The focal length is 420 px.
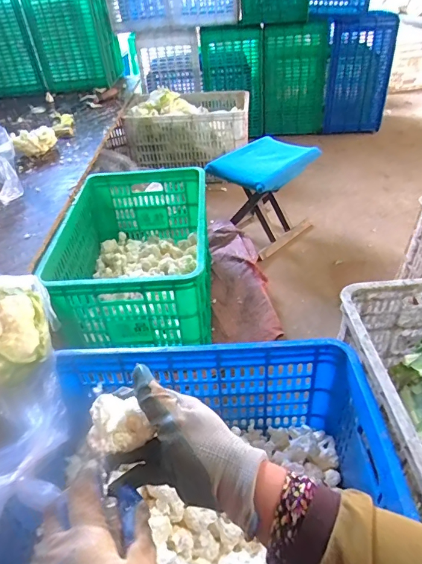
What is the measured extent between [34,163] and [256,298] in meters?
0.831

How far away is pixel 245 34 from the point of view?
2081mm

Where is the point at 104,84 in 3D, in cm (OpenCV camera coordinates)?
(-49.3, -91.5, 192.7)

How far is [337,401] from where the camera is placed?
71.0 centimetres

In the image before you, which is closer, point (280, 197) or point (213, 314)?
point (213, 314)

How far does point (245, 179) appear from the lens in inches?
47.90

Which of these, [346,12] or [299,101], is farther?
[299,101]

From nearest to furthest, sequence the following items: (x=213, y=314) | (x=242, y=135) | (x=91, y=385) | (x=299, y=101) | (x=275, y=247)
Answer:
(x=91, y=385) < (x=213, y=314) < (x=275, y=247) < (x=242, y=135) < (x=299, y=101)

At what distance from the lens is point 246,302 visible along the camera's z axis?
44.97 inches

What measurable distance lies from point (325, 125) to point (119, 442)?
7.491 feet

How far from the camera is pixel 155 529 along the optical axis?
1.957ft

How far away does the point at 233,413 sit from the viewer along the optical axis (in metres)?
0.784

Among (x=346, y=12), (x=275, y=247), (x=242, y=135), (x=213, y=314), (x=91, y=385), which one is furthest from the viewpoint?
(x=346, y=12)

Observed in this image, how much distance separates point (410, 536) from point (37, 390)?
51.3cm

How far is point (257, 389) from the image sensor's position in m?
0.739

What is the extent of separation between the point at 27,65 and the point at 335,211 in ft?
4.989

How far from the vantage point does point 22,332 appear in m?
0.605

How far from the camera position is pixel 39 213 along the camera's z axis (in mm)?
1063

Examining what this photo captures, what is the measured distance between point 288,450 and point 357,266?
2.455ft

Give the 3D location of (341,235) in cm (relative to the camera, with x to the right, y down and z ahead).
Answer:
(45.9, -16.2, 146.1)

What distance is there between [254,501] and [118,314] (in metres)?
0.639

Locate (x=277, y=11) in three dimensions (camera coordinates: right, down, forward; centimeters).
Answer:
(32.3, -131.3, 202.0)

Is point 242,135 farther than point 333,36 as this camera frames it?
No
